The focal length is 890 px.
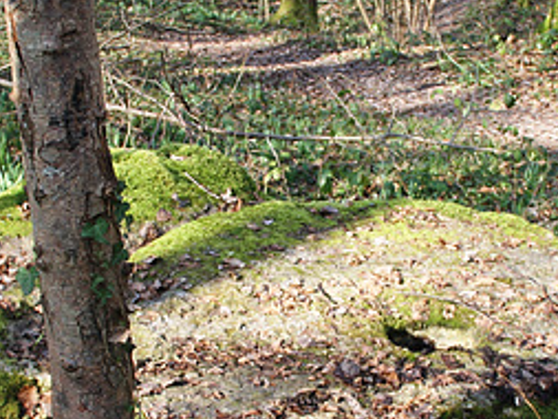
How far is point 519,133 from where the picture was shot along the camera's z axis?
29.0 ft

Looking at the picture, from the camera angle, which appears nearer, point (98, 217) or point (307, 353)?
point (98, 217)

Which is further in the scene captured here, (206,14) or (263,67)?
(206,14)

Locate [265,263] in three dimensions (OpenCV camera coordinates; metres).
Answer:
(-0.07, 0.30, 4.85)

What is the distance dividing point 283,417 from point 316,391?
242 mm

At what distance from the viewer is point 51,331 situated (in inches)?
93.6

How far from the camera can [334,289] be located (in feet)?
15.1

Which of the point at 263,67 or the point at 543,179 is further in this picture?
the point at 263,67

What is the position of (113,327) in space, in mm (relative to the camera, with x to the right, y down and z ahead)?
(-442, 319, 2393)

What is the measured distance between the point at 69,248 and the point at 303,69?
9442 mm

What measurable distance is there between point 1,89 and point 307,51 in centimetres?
483

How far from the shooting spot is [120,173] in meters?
5.81

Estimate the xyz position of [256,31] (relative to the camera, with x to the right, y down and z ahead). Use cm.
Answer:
(-31, -260, 1340)

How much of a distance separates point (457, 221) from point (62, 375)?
358cm

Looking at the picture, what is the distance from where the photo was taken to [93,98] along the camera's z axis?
2.24 m

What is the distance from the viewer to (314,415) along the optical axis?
360cm

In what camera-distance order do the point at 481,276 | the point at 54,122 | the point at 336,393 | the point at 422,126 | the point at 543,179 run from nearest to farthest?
the point at 54,122
the point at 336,393
the point at 481,276
the point at 543,179
the point at 422,126

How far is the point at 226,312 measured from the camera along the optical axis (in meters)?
4.41

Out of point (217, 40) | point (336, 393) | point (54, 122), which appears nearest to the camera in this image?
point (54, 122)

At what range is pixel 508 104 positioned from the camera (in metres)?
8.85

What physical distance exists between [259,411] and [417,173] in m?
4.08

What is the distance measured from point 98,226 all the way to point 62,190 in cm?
12

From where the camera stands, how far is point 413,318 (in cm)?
439
